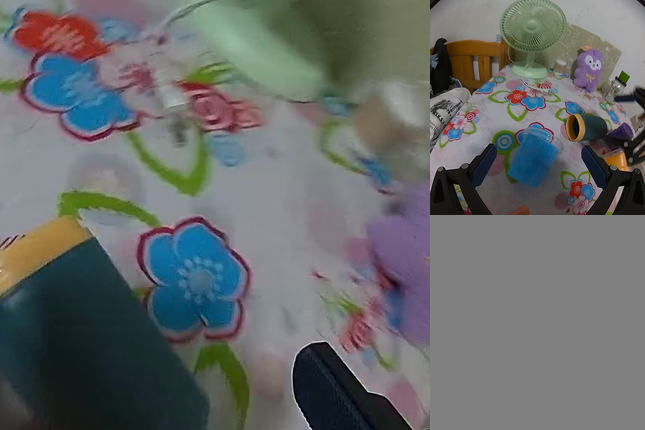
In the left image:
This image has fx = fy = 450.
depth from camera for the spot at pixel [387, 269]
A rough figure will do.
14 in.

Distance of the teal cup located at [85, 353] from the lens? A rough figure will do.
6 in.

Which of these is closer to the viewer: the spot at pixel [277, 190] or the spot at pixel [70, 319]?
The spot at pixel [70, 319].

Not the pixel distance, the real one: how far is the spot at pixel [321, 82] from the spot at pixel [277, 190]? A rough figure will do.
6 in.

